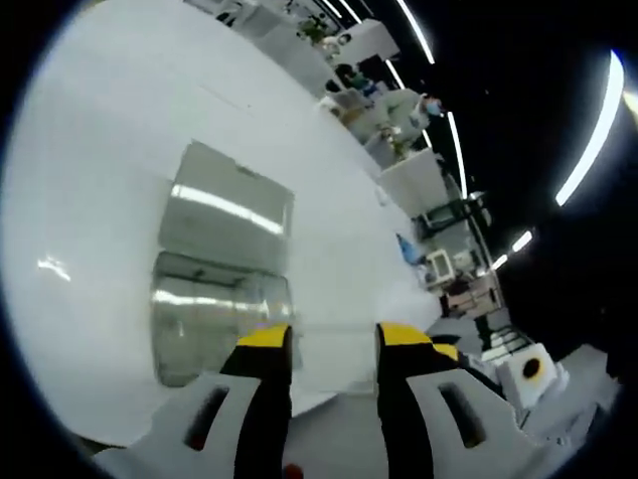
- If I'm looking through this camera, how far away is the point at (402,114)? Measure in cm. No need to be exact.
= 132
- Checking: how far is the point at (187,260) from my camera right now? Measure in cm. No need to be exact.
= 18
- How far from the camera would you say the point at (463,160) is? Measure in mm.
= 4037
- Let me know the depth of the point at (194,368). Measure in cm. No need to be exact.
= 16
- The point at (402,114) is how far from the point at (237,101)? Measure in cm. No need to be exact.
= 137
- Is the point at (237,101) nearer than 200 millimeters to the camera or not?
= nope
